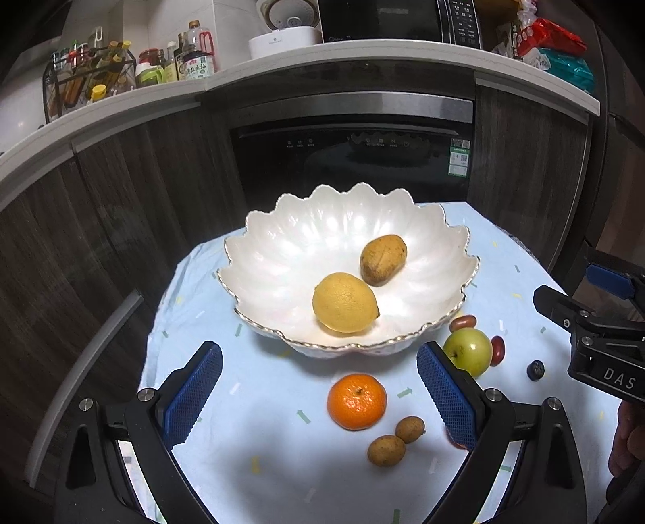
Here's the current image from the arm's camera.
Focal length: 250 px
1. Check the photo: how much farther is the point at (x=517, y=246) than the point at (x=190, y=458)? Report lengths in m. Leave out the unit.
0.158
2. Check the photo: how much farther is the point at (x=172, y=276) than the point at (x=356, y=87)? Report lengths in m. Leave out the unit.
0.118
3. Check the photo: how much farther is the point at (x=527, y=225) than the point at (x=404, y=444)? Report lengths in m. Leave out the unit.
0.300
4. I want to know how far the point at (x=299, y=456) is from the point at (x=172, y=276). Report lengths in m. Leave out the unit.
0.514
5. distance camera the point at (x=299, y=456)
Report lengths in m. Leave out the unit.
0.157
